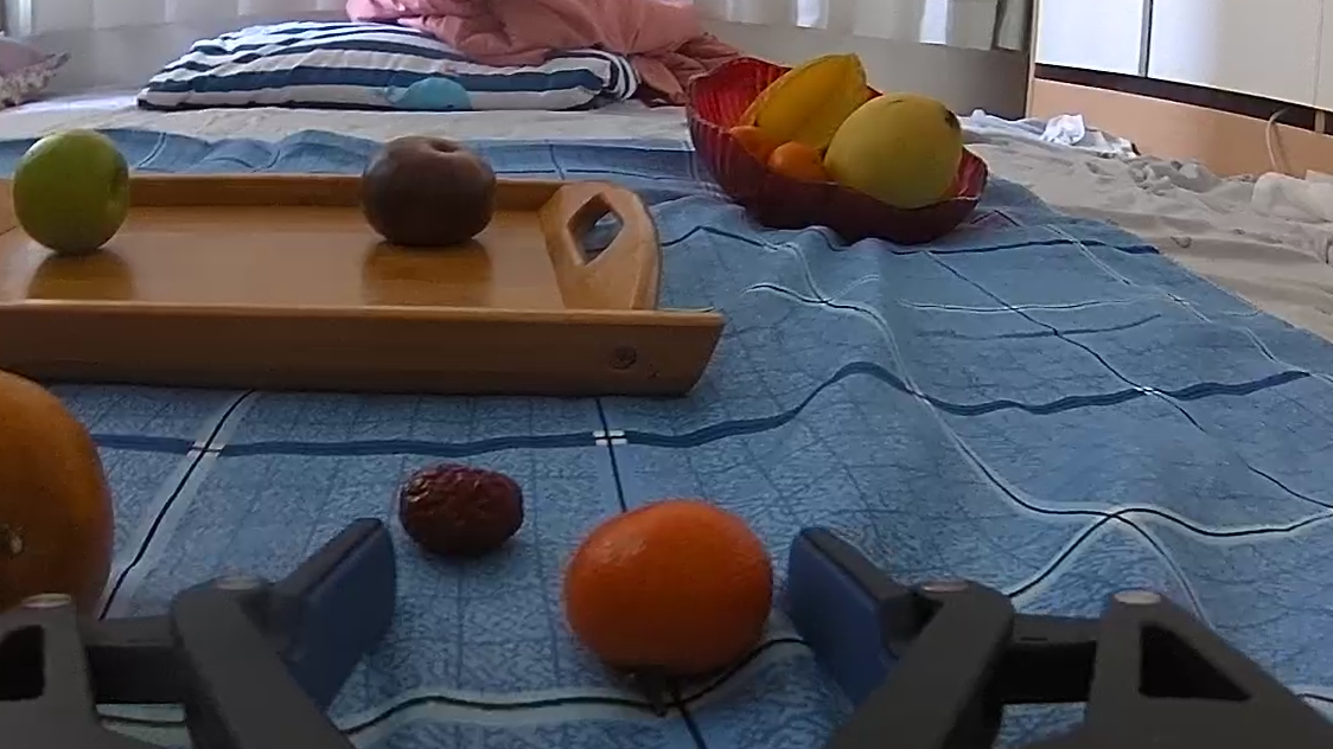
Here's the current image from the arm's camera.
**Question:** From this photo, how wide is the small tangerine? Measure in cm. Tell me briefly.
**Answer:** Measured across, the small tangerine comes to 3.4 cm.

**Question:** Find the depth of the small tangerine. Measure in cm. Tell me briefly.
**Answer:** In camera coordinates, the small tangerine has a depth of 13.1 cm.

